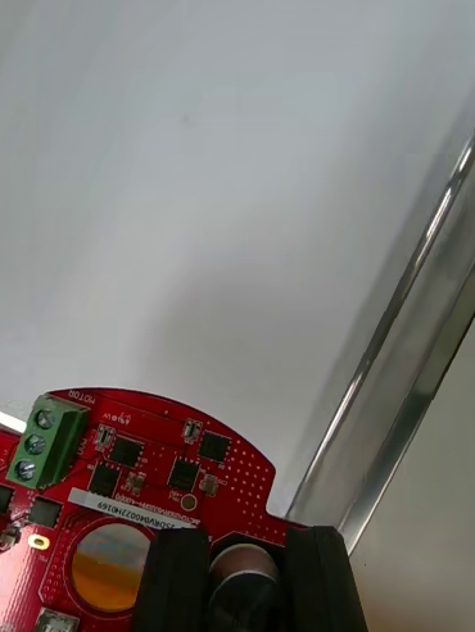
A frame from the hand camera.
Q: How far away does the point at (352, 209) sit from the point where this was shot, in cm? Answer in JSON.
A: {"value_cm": 21.6}
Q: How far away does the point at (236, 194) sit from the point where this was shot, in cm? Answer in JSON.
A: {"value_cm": 21.2}
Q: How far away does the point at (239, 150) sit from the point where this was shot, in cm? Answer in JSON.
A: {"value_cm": 21.0}
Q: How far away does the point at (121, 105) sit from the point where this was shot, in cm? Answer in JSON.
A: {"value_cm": 20.5}
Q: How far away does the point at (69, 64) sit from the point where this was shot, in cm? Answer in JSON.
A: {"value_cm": 20.2}
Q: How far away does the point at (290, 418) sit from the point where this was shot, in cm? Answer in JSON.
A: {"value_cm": 22.4}
